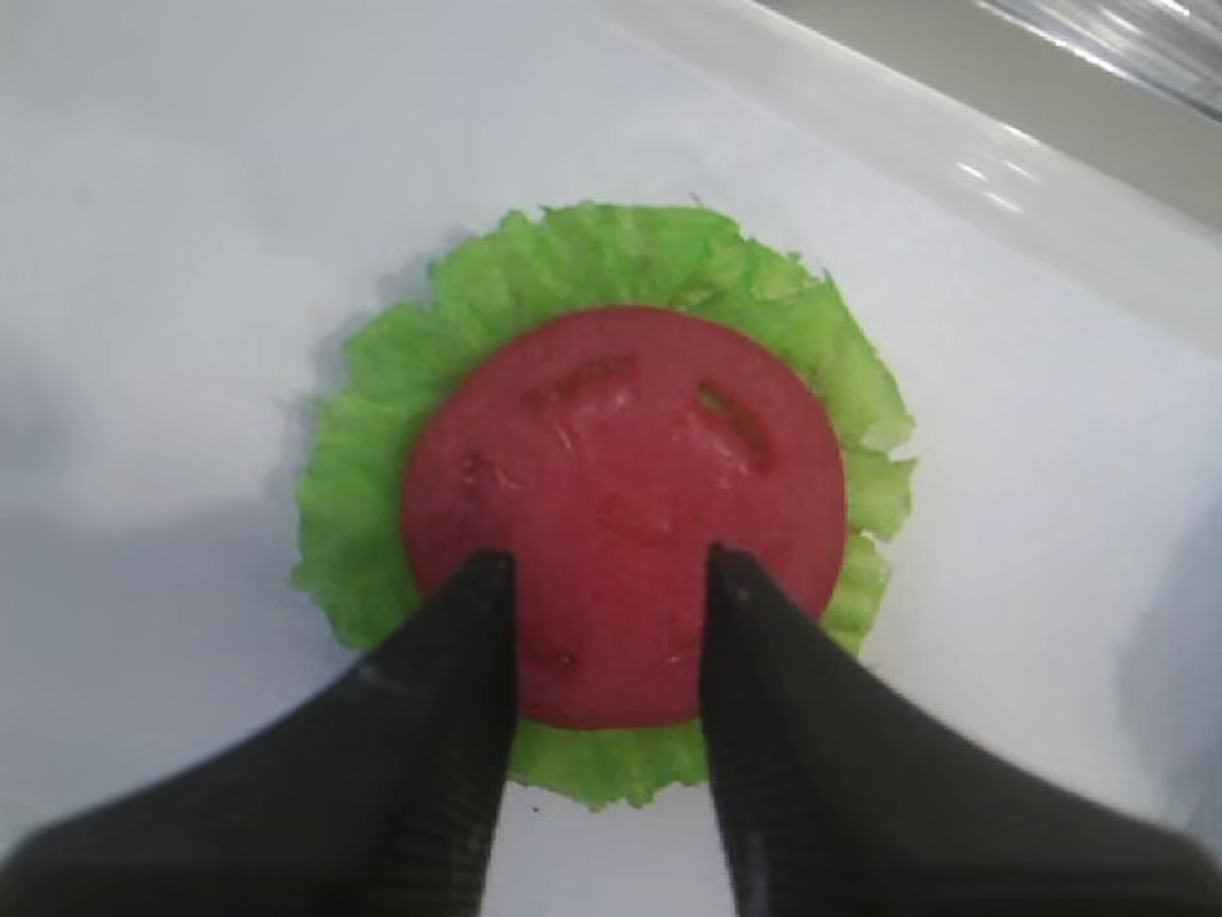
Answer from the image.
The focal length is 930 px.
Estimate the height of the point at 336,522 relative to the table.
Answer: Approximately 1.7 cm.
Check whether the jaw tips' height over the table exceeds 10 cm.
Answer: No.
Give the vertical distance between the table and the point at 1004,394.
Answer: Approximately 0.0 cm.
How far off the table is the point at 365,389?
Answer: Approximately 1.7 cm.
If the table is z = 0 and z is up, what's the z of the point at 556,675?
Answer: Approximately 3.5 cm.
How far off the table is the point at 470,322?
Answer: Approximately 1.9 cm.
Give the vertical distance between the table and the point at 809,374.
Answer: Approximately 2.1 cm.
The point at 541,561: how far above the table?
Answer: Approximately 3.7 cm.
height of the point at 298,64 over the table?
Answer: Approximately 0.0 cm.
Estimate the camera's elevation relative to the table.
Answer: Approximately 20.0 cm.
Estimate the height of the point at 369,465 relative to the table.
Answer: Approximately 1.7 cm.
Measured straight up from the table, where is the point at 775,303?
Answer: Approximately 2.2 cm.
